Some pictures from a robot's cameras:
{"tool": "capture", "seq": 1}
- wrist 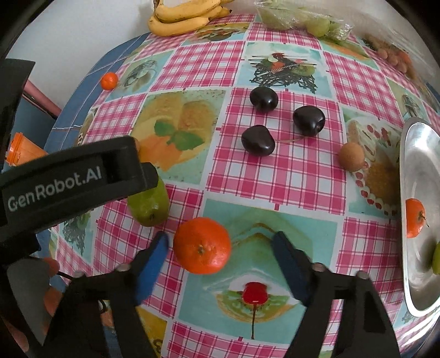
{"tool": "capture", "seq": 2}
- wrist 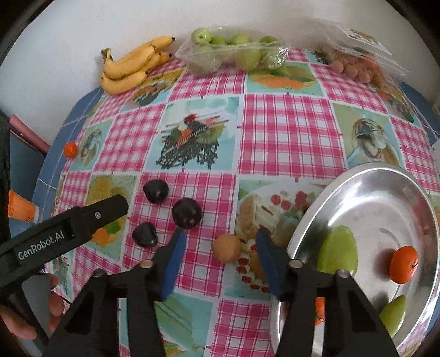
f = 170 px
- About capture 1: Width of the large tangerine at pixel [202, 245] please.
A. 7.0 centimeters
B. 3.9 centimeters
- B.
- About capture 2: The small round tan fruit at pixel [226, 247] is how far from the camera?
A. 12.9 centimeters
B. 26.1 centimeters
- A.
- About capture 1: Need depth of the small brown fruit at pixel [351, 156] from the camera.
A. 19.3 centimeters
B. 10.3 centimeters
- B.
